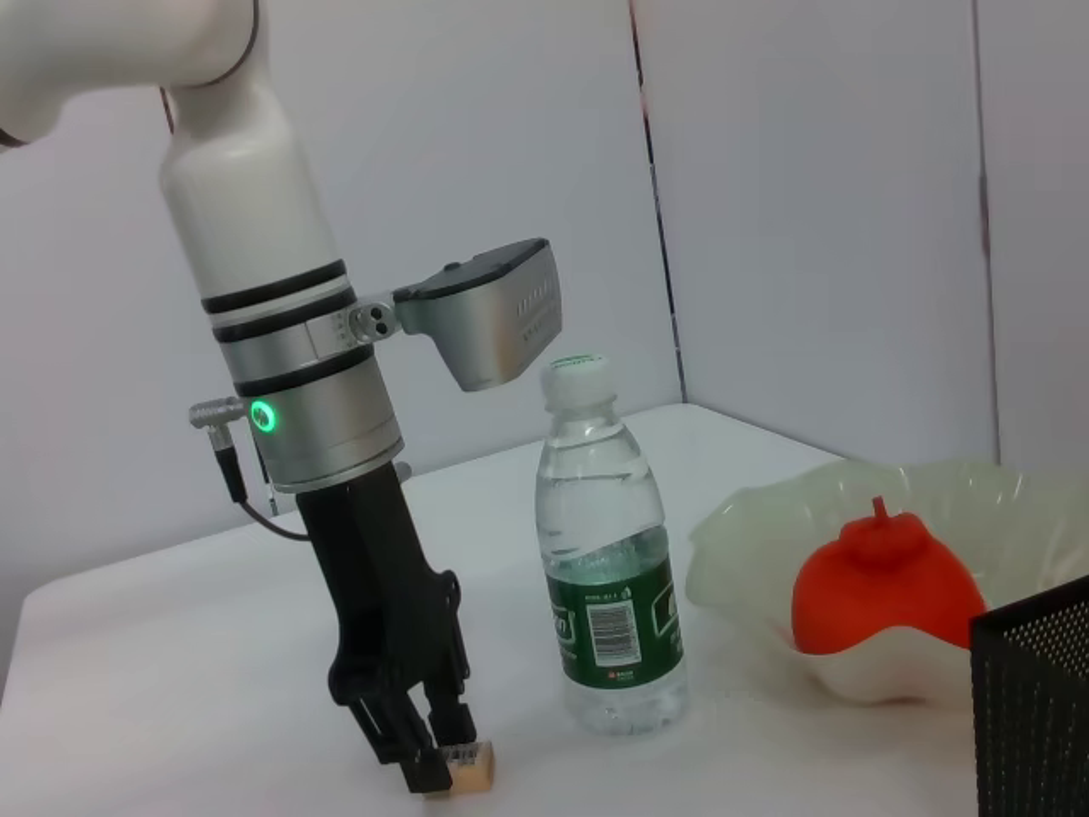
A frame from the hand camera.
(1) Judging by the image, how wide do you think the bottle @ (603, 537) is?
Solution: Around 5.8 centimetres across.
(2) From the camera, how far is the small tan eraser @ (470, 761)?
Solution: About 46.4 centimetres.
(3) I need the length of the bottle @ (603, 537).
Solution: Approximately 18.1 centimetres.
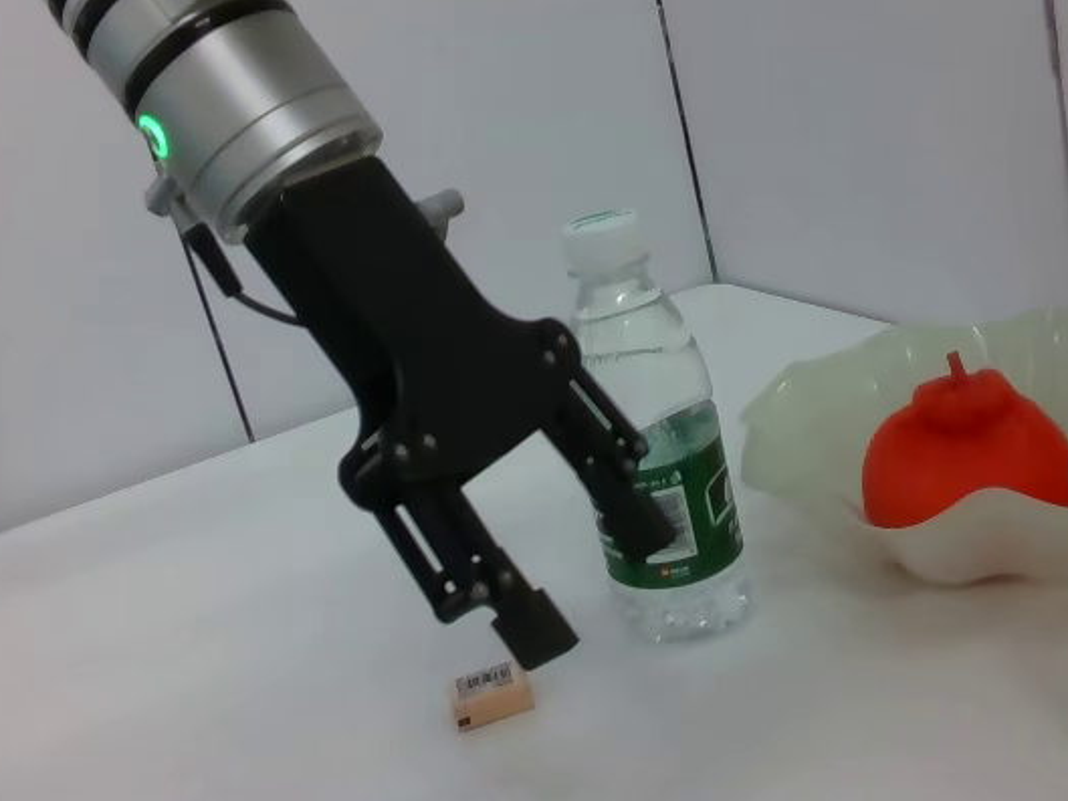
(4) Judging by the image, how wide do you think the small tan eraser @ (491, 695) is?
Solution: Around 2.1 centimetres across.
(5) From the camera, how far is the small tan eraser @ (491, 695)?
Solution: About 48.5 centimetres.
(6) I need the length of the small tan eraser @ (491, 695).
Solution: Approximately 3.1 centimetres.
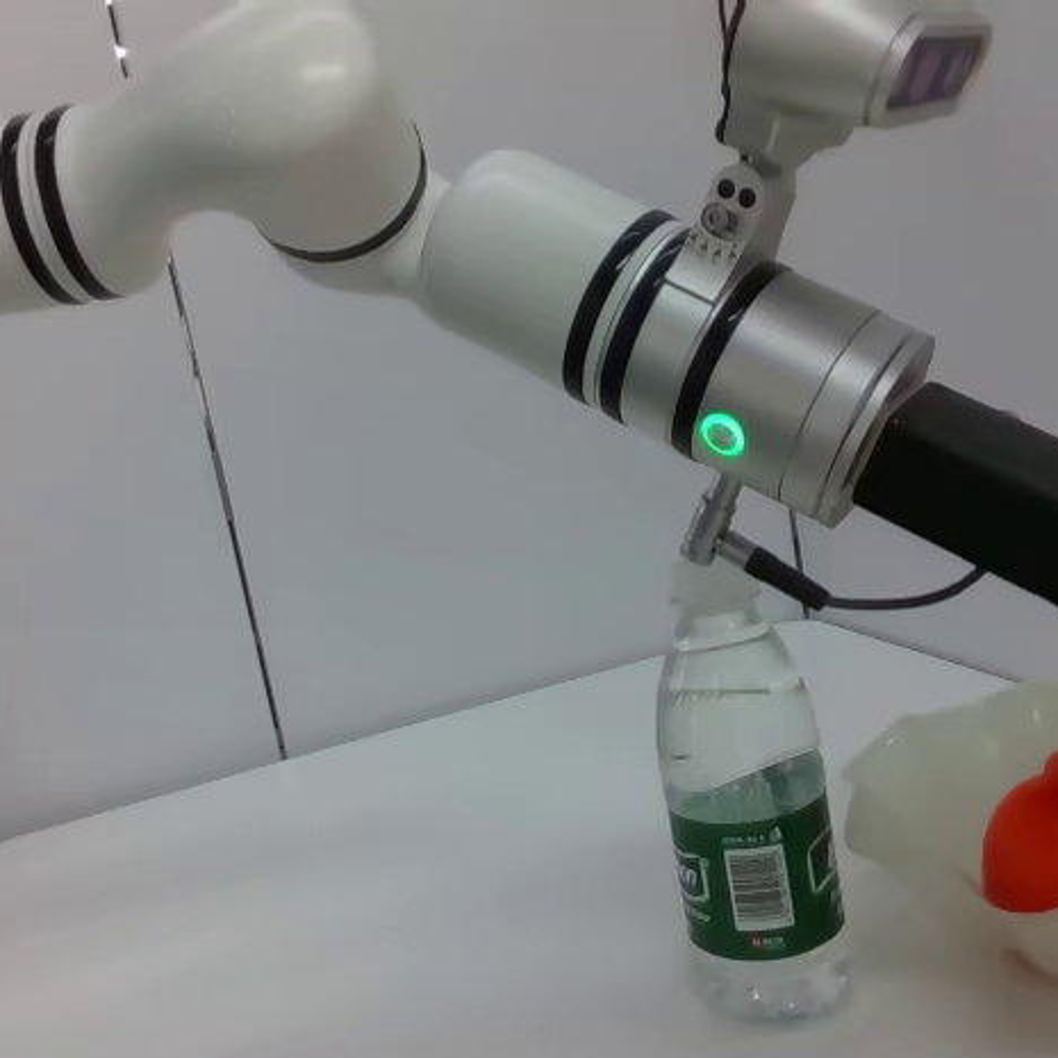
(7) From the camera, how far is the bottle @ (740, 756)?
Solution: About 49.3 centimetres.
